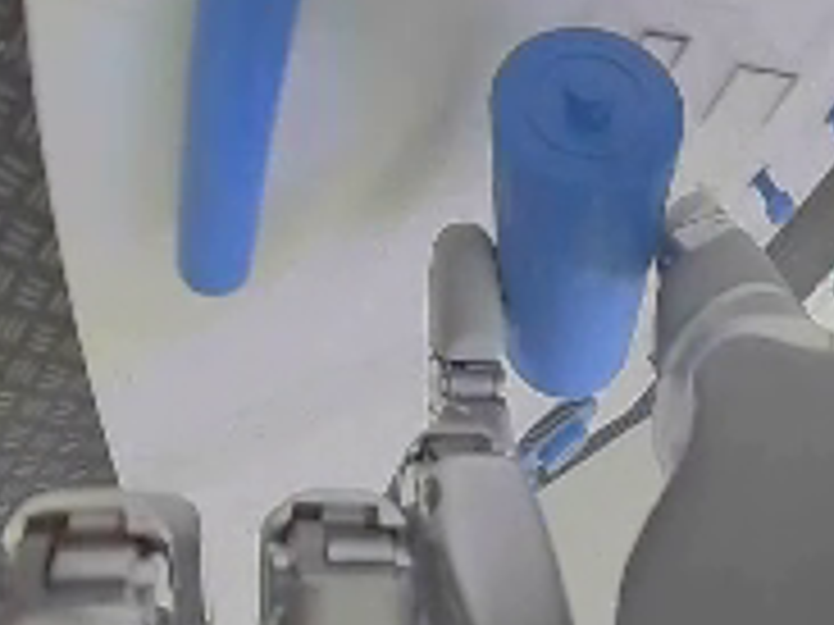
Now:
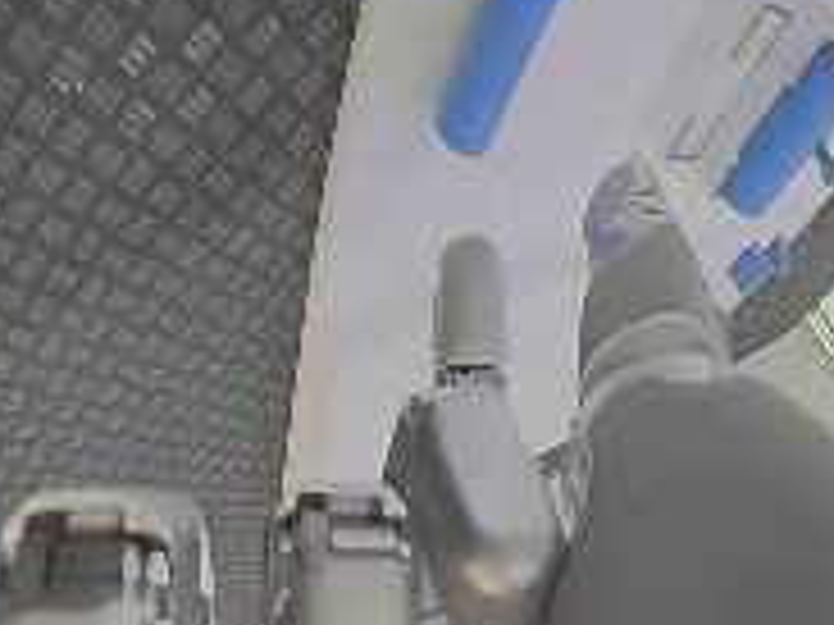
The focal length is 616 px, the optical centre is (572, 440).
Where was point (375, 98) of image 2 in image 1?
[110, 244]
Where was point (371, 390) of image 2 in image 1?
[229, 504]
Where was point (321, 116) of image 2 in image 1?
[56, 272]
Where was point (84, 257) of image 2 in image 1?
out of view
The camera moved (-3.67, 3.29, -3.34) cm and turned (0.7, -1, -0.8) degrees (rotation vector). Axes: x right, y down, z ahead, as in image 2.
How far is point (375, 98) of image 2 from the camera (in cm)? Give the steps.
Same point in image 1: (110, 244)
Lens distortion: too large to triangulate
Depth by eye ≈ 12.5 cm
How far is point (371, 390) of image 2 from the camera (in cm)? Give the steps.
Same point in image 1: (229, 504)
Lens distortion: too large to triangulate
Depth by eye ≈ 22.3 cm
